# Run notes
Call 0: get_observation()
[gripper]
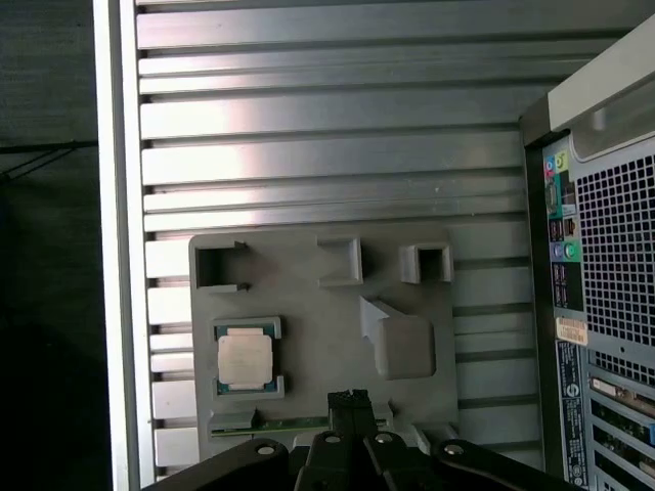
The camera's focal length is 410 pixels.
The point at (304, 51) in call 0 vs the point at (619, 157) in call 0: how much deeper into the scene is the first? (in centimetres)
10.1 centimeters
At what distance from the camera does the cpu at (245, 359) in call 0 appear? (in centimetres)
32.3 centimeters
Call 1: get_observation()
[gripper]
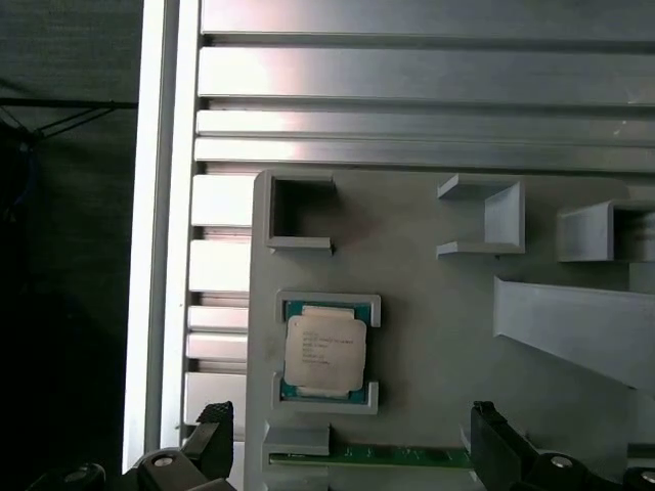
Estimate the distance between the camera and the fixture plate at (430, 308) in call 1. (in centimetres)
23.3 centimeters
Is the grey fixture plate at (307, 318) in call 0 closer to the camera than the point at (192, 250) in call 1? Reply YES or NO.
NO
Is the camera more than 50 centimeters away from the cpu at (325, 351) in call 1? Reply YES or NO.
NO
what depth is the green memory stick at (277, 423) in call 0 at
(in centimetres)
32.7 centimeters
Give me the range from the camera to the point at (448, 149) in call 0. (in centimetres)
35.3 centimeters
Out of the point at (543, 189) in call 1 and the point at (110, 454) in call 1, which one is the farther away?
the point at (110, 454) in call 1
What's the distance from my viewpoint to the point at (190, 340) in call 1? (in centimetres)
24.4 centimeters
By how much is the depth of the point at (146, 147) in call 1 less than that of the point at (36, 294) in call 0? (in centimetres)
91.6 centimeters
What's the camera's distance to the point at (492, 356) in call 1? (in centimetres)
23.1 centimeters
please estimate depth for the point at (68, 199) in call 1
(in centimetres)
111.1 centimeters
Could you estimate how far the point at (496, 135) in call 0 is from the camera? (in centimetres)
35.4 centimeters
